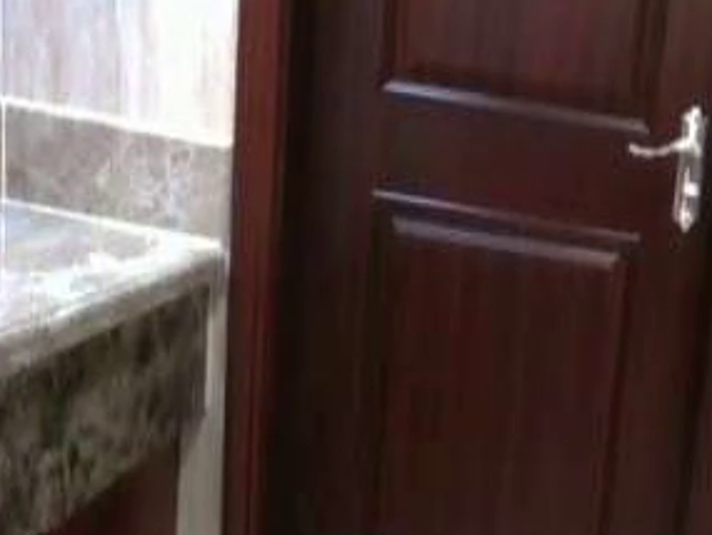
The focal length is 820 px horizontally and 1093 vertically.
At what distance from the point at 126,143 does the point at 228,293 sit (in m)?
0.249

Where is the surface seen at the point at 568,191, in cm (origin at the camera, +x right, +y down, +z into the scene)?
(35.2, -9.6, 132.0)

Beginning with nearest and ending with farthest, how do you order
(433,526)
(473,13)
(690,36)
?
(690,36) → (473,13) → (433,526)

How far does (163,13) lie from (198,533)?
2.137 feet

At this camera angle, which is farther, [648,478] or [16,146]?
[16,146]

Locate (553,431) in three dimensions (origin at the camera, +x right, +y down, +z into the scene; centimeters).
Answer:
(34.0, 21.2, 137.4)

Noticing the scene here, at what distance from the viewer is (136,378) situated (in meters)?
1.199

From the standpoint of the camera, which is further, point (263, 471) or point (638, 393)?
point (263, 471)

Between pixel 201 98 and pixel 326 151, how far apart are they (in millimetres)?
204

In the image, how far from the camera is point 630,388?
4.338 feet

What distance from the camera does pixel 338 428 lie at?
149.0 centimetres

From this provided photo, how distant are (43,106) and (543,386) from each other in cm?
89.9

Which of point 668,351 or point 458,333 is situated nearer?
point 668,351

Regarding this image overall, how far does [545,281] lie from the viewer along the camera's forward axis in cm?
134.8

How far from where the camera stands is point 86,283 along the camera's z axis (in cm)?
109.3

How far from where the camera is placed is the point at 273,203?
1.367m

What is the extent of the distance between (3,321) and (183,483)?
0.586 metres

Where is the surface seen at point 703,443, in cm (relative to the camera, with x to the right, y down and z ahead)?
(54.0, 20.7, 119.4)

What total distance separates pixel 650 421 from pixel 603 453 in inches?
3.66

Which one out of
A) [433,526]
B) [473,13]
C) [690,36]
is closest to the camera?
[690,36]

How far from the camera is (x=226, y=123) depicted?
1406 millimetres

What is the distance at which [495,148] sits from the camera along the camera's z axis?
4.430 feet

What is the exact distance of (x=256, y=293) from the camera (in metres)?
1.382
